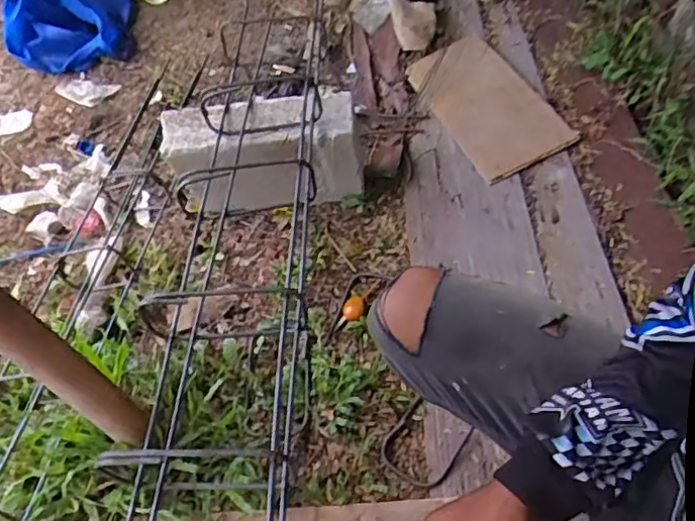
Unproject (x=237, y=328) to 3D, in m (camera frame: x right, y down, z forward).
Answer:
(-0.186, 0.116, 1.028)

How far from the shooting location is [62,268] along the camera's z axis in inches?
42.70

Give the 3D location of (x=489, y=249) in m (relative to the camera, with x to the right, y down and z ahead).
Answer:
(0.238, -0.018, 1.014)

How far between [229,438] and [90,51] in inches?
41.88

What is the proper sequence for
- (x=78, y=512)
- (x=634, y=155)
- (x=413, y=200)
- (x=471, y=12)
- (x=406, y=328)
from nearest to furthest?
(x=406, y=328)
(x=78, y=512)
(x=634, y=155)
(x=413, y=200)
(x=471, y=12)

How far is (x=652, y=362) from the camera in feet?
1.488

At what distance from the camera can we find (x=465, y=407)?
58.7cm

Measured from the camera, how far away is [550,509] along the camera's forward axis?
1.485 ft

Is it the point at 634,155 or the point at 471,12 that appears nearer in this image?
the point at 634,155

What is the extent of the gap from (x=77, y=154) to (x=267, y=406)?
2.528 ft

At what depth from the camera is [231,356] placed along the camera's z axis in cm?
96.2

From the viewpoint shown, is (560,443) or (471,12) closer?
(560,443)

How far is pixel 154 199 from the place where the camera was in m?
1.223

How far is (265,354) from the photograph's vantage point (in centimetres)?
97.3

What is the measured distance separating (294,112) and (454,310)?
577 mm

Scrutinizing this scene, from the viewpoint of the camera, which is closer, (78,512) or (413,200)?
(78,512)

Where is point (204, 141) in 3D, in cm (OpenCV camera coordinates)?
(-24.7, -20.5, 104.5)

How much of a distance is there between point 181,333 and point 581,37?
0.916 metres

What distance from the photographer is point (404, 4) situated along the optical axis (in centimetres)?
142.1

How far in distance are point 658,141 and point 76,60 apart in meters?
1.298

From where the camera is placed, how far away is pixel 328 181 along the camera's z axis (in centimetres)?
113.3

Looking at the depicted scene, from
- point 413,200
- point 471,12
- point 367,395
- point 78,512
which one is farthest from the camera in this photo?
point 471,12

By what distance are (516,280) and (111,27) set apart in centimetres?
114.4
